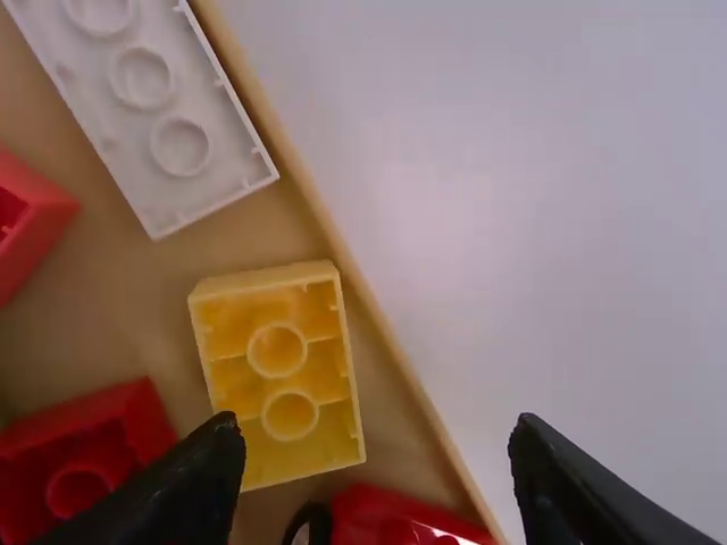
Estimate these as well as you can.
If a divider were set up midway between the upside-down yellow block at pixel (x=281, y=369) and the white block at pixel (x=147, y=115), which compartment would the white block at pixel (x=147, y=115) end up in, from the camera's view: left or right?
Options: right | left
-> left
Want the white block at pixel (x=147, y=115) closer to the image centre? Push it from which side, left or right?
Options: left | right
-> left
